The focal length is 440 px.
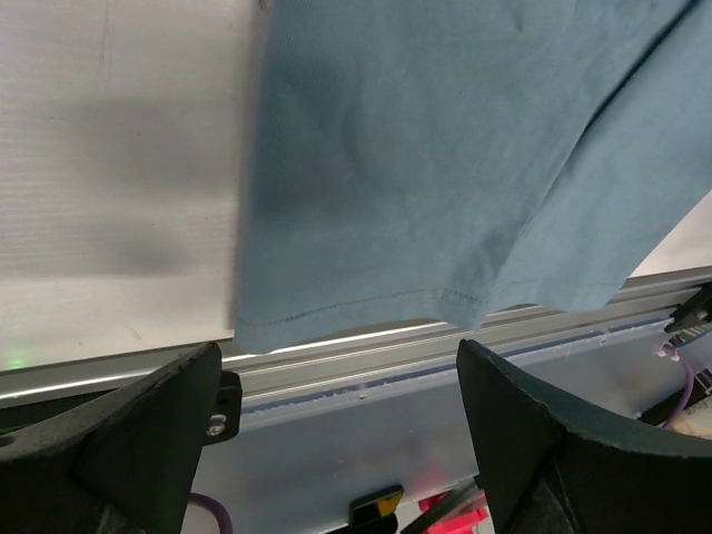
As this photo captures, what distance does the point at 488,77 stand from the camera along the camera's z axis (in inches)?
5.32

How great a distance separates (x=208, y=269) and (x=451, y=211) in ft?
0.326

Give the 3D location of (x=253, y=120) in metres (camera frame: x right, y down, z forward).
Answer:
(-0.032, -0.043, 0.125)

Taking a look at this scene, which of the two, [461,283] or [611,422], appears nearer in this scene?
[611,422]

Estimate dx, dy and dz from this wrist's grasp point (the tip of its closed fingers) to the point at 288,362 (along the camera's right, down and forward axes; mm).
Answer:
(-33, 26, 89)

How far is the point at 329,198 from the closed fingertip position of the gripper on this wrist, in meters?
0.050

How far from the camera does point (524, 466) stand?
0.089 metres

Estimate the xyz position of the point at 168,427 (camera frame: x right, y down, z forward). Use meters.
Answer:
(-0.047, 0.038, 0.104)

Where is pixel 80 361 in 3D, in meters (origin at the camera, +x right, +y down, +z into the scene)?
(-0.119, 0.038, 0.181)

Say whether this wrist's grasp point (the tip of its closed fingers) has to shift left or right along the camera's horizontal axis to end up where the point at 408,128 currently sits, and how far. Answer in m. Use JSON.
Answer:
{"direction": "right", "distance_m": 0.023}

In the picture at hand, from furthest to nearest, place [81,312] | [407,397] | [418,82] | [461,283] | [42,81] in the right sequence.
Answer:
[407,397] → [461,283] → [81,312] → [418,82] → [42,81]

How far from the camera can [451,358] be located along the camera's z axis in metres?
0.309

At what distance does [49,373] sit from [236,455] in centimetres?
15.6

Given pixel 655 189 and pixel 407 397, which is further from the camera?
pixel 407 397

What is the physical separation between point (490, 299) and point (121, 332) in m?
0.173

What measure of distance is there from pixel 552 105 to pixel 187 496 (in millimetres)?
169

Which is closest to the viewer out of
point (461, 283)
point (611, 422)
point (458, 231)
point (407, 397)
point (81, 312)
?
point (611, 422)

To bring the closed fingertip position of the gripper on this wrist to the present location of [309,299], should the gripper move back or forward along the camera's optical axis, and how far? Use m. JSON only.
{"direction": "forward", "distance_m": 0.038}

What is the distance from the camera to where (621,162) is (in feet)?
0.640

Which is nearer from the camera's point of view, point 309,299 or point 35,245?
point 35,245

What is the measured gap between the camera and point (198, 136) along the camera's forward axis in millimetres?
123

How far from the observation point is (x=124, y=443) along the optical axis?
84mm

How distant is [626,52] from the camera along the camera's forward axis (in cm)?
14.6

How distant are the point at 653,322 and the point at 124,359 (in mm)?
435

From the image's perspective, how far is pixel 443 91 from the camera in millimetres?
134

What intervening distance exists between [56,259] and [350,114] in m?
0.105

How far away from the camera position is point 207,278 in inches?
6.65
